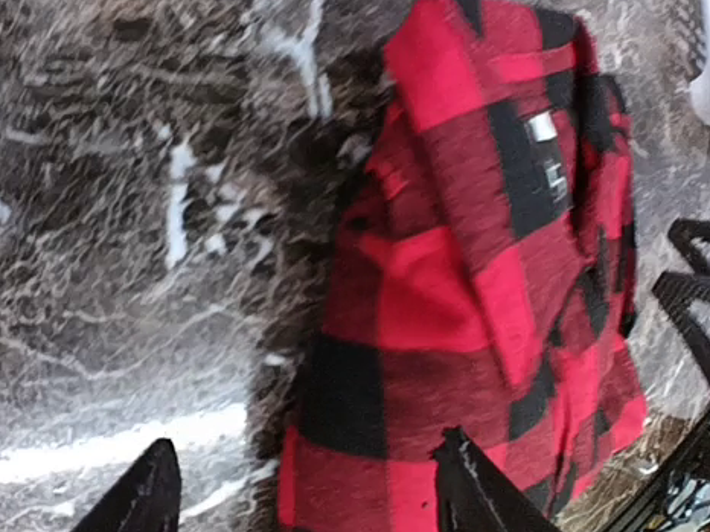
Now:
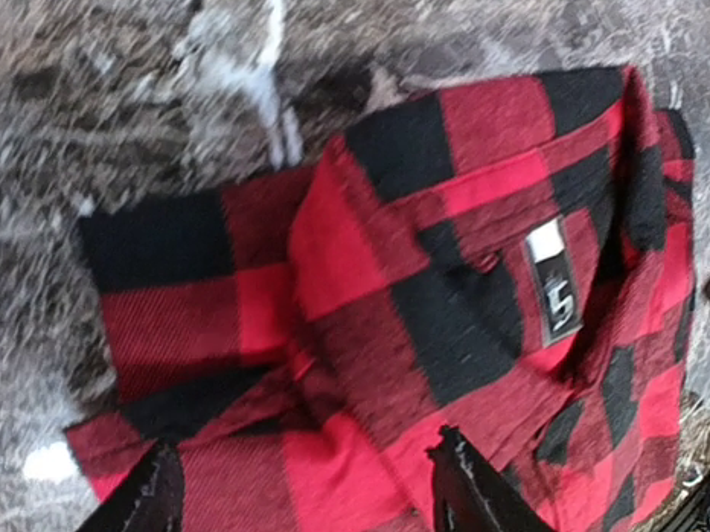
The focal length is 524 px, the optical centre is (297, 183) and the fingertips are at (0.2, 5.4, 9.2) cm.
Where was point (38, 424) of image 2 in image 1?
[97, 325]
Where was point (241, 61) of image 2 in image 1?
[290, 33]
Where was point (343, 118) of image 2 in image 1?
[363, 87]
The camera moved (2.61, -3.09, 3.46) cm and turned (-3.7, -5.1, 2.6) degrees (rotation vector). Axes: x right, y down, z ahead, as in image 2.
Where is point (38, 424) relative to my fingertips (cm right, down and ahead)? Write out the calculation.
Same point in image 1: (97, 325)
Lens distortion: too large to triangulate
Estimated depth ≈ 12.4 cm
Right of the camera ≈ -7.3 cm
Down from the camera ≈ 6.8 cm
Offset = (right, down, depth) − fingertips = (-7.3, 6.8, 12.4) − (0.2, 5.4, 9.2) = (-7.5, 1.4, 3.2) cm
Between the fingers? no
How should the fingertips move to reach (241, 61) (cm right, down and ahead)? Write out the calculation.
Same point in image 1: (290, 33)
Lens distortion: small
Without the rotation = (290, 33) rotated by (3.7, 5.1, -2.6) degrees = (329, -5)
Shift in x = 329 − 241 = 88 px
Pixels from centre = 329 − 297 = 32 px
Depth = (focal length × move right − pixels from centre × move ahead) ÷ shift = (524 × 2.61 − 32 × 3.46) ÷ 88 = (1367.64 − 110.72) ÷ 88 = 1256.92 ÷ 88 = 14.3 cm
Right of the camera = (x − centre x) × depth ÷ focal length = (241 − 297) × 14.3 ÷ 524 = -1.5 cm
Down from the camera = (y − centre y) × depth ÷ focal length = (61 − 183) × 14.3 ÷ 524 = -3.3 cm
Offset = (right, down, depth) − fingertips = (-1.5, -3.3, 14.3) − (0.2, 5.4, 9.2) = (-1.7, -8.7, 5.1) cm
Between the fingers? no
